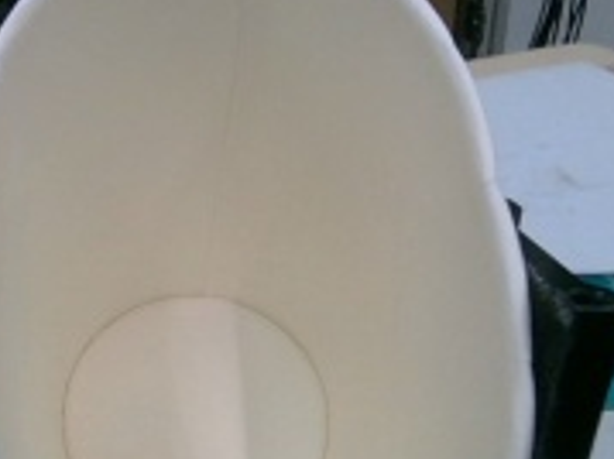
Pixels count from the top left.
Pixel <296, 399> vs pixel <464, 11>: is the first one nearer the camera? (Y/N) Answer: Y
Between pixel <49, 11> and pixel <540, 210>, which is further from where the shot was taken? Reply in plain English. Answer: I'd go with pixel <540, 210>.
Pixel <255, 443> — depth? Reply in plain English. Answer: It's about 11.6 cm away.
